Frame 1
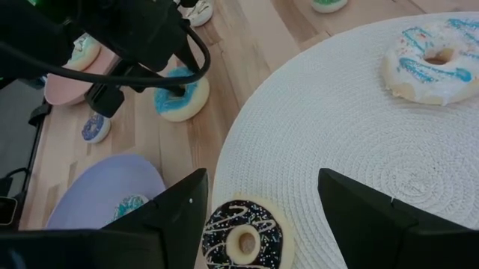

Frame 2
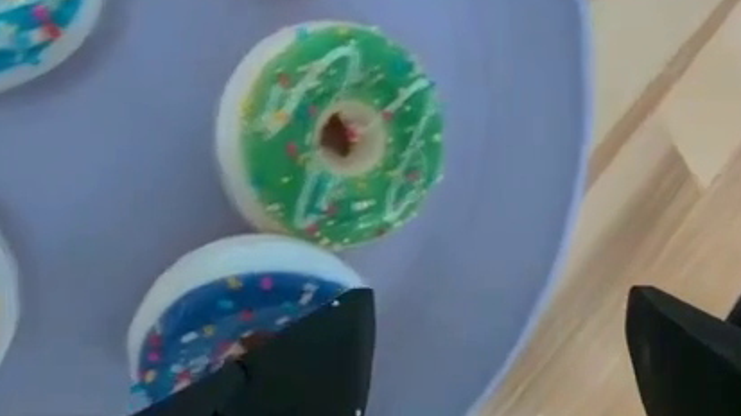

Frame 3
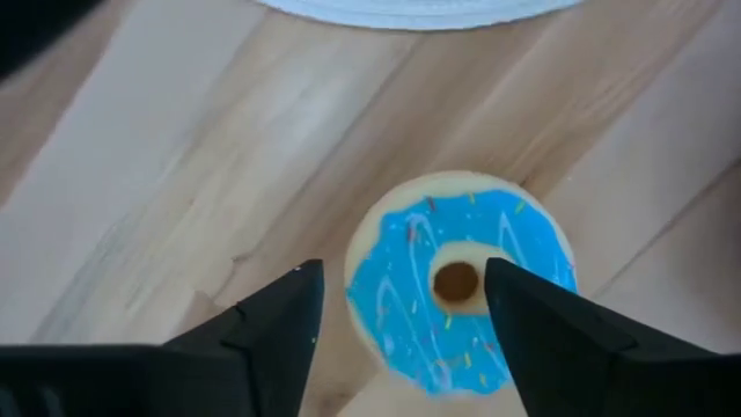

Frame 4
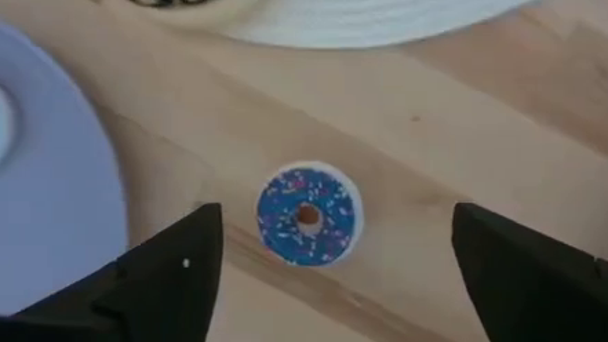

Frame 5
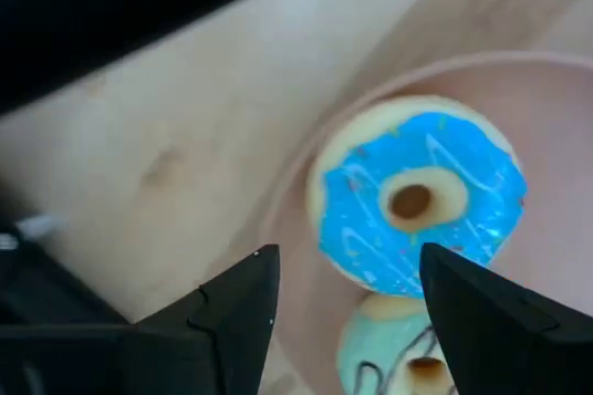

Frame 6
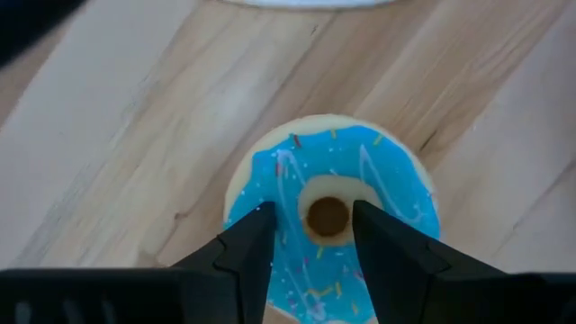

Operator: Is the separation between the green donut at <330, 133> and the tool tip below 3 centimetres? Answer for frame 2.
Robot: No
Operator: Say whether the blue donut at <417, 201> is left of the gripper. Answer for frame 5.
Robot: No
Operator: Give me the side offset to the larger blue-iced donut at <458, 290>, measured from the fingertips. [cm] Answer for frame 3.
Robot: Right: 1.9 centimetres
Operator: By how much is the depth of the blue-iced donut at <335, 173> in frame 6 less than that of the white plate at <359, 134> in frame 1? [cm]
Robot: 13.0 centimetres
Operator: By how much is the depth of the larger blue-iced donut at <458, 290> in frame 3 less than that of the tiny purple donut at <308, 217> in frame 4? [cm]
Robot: 7.1 centimetres
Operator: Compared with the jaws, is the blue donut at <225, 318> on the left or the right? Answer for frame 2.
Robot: Left
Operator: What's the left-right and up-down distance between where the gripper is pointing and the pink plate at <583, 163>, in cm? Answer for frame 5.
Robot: Right: 9.6 centimetres, up: 2.0 centimetres
